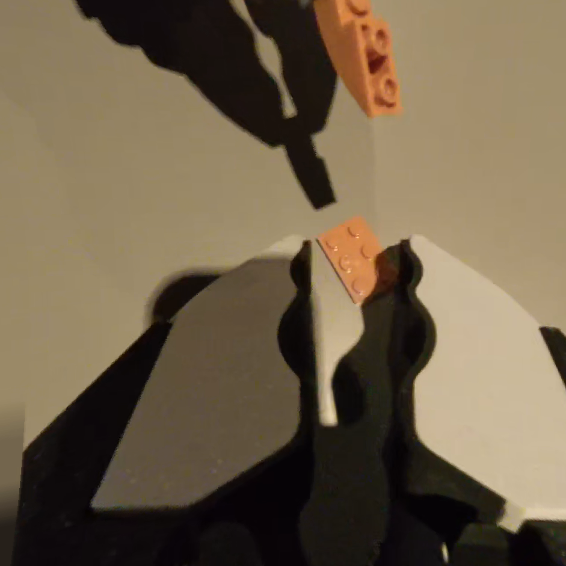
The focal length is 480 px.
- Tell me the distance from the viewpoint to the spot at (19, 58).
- 17.4 cm
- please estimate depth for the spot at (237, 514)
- 6.9 cm
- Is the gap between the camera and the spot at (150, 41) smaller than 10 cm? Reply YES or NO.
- NO
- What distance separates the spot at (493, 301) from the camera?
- 9.6 cm
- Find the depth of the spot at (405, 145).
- 15.8 cm
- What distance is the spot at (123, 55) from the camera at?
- 17.2 cm
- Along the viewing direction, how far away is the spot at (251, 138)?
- 16.2 cm
